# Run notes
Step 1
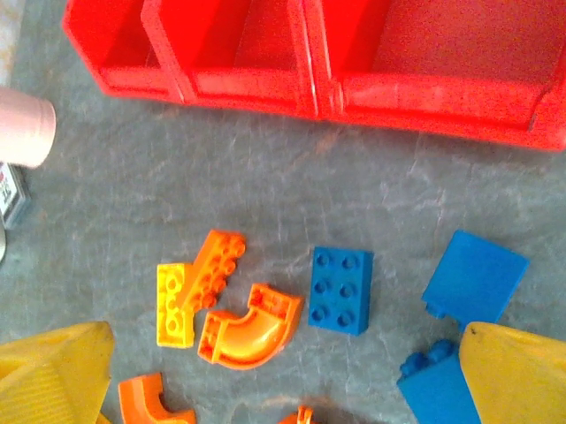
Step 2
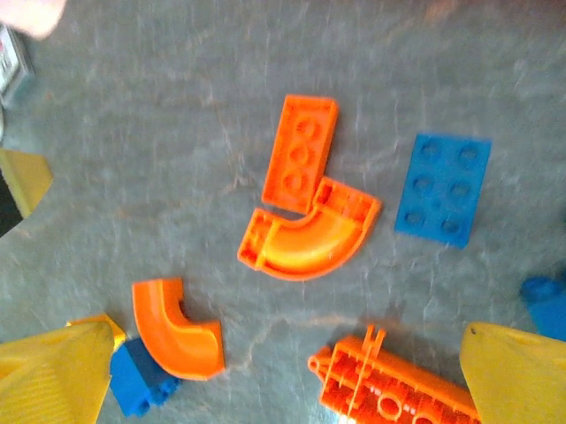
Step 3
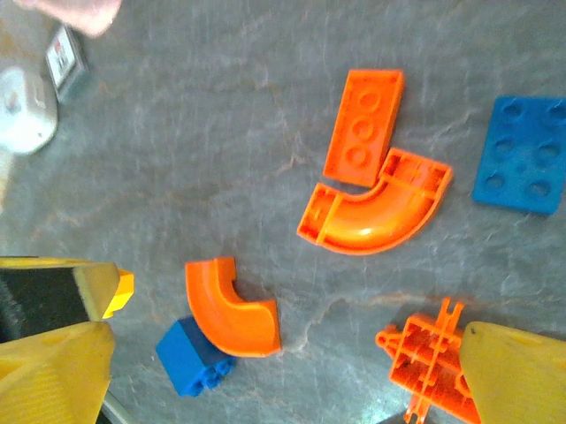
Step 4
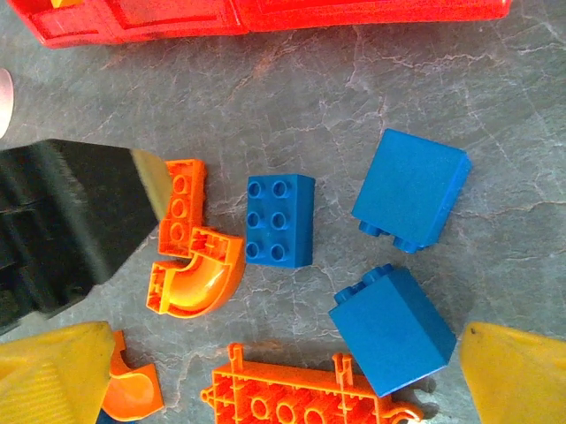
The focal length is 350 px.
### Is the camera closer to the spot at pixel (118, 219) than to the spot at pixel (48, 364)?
No

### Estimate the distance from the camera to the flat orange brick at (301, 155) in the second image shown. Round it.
20 cm

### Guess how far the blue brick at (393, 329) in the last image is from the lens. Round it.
13 cm

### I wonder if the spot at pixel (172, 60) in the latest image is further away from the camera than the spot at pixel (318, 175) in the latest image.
Yes

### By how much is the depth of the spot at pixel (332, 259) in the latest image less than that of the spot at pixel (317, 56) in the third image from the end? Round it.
3 cm

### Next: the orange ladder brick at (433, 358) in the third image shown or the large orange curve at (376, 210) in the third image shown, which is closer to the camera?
The orange ladder brick

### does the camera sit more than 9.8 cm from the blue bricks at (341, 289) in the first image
Yes

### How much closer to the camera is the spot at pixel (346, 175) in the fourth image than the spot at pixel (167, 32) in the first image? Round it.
5 cm

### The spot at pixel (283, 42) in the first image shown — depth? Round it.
27 cm

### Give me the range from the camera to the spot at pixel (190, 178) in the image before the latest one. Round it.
29 cm

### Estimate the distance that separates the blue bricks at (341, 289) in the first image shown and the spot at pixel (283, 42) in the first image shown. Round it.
19 cm

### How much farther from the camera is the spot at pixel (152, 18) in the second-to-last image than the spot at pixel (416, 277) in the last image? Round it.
18 cm

